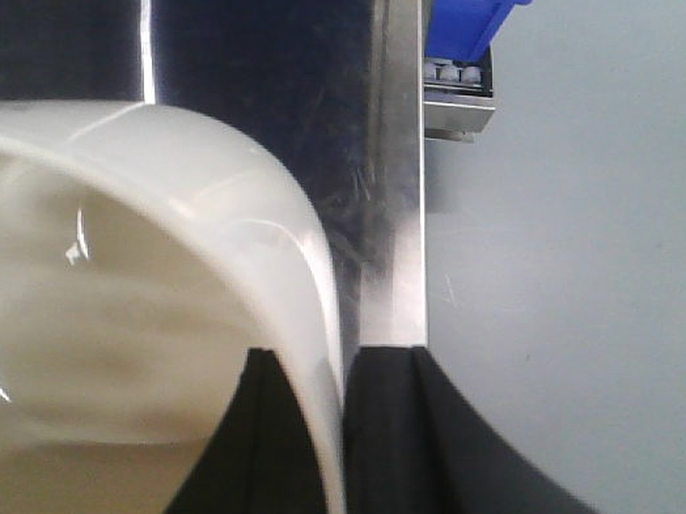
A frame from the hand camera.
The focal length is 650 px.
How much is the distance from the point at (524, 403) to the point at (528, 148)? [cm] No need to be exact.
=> 48 cm
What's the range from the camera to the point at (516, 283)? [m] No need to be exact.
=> 1.13 m
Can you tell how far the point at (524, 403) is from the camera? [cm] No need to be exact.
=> 106 cm
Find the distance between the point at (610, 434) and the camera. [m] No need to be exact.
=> 1.05 m
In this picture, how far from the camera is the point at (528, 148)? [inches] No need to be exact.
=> 48 in
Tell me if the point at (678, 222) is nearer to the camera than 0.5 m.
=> no
